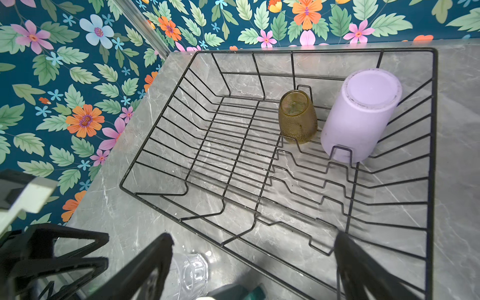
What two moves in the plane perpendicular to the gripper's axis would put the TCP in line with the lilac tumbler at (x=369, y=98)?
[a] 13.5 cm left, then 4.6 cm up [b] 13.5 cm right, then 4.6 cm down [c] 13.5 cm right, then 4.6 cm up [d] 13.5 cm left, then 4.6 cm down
c
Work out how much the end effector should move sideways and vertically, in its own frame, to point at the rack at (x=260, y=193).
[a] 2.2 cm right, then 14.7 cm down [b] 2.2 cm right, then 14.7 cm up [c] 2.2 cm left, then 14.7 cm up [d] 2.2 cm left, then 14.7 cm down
a
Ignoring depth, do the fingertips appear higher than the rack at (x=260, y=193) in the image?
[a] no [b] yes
a
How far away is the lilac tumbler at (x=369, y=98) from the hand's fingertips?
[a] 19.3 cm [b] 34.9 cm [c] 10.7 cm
a
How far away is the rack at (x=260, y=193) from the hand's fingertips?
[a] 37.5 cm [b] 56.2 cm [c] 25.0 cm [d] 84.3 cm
c
